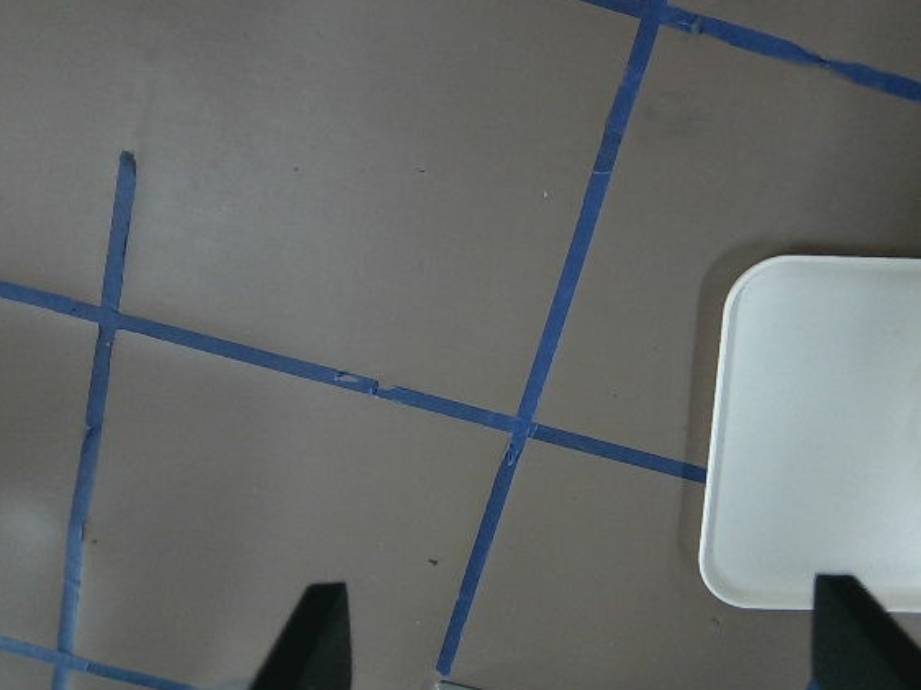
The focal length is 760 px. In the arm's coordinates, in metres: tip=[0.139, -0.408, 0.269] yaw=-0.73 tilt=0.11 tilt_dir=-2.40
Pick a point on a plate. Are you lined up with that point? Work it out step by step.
Plate: pixel (852, 443)
Going straight down, the gripper lands at: (546, 312)
Offset right in the image: about 0.179 m
Offset up in the image: about -0.084 m
Image right, in the arm's axes = (cos(yaw), sin(yaw)) = (cos(-0.73), sin(-0.73)) = (0.745, -0.667)
Image up, in the arm's axes = (-sin(yaw), cos(yaw)) = (0.667, 0.745)
Move = offset right * image right + offset up * image up = 0.179 * (0.745, -0.667) + (-0.084) * (0.667, 0.745) = (0.077, -0.182) m
New position = tip + move = (0.139, -0.408) + (0.077, -0.182) = (0.216, -0.590) m
Distance to move = sqrt(0.077^2 + (-0.182)^2) = 0.198 m
Lined up (within 0.02 m)? 0.198 >= 0.02, so no
